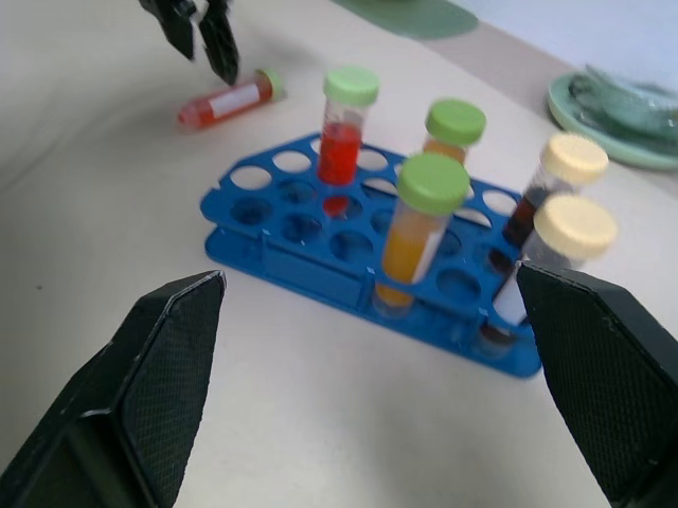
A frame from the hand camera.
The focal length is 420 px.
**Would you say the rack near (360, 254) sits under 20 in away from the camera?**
Yes

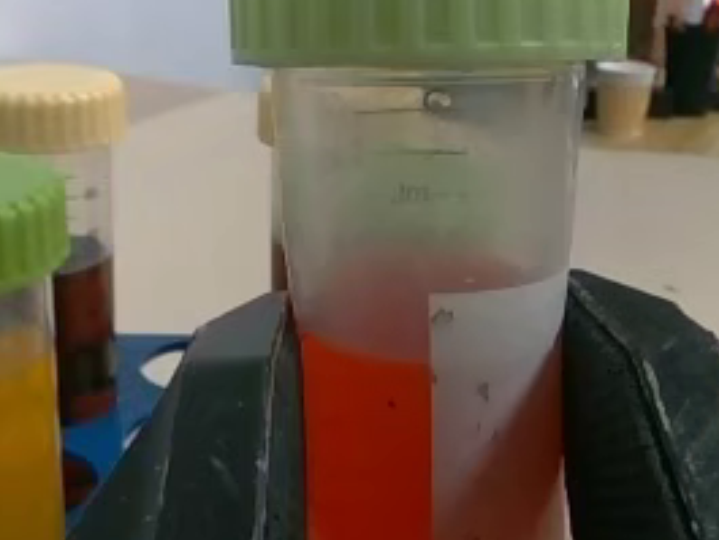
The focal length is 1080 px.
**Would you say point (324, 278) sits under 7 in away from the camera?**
Yes

